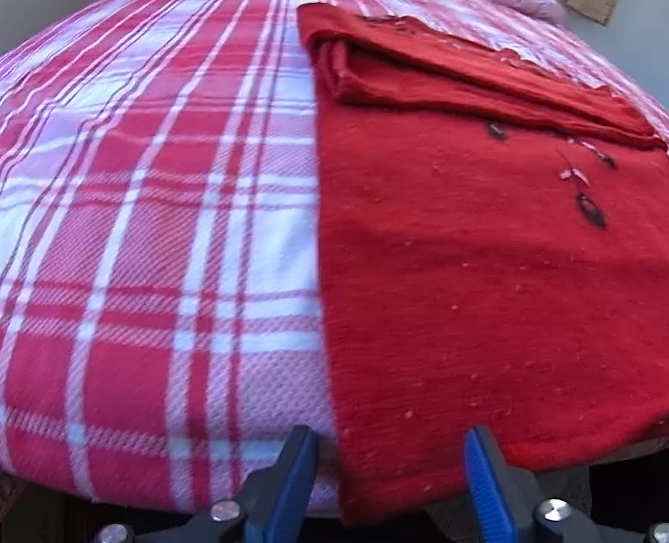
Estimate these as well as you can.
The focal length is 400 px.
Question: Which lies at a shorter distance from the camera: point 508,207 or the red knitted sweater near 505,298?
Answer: The red knitted sweater near 505,298

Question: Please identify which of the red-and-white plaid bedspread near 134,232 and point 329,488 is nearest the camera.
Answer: Point 329,488

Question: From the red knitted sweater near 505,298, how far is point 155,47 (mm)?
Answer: Roughly 394 millimetres

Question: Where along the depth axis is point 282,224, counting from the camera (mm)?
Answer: Roughly 162 millimetres

